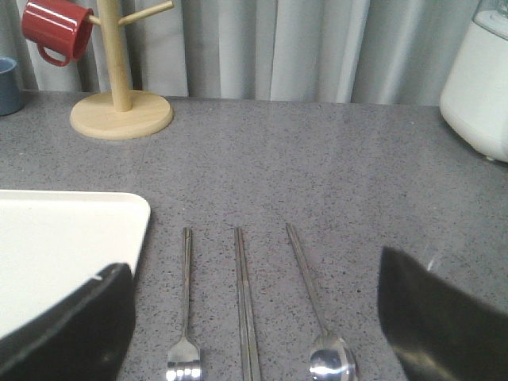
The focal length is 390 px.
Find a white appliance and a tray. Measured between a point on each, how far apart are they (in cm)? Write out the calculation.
White appliance: pixel (473, 105), depth ~ 54.2 cm
Tray: pixel (59, 236), depth ~ 39.4 cm
Difference in the image plane ~ 52.2 cm
Depth difference = 54.2 - 39.4 = 14.8 cm
Straight-line distance = sqrt(difference in the image plane**2 + depth difference**2) = sqrt(52.2**2 + 14.8**2) = 54.3 cm
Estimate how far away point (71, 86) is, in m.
0.670
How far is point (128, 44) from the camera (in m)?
0.638
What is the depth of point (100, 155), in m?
0.517
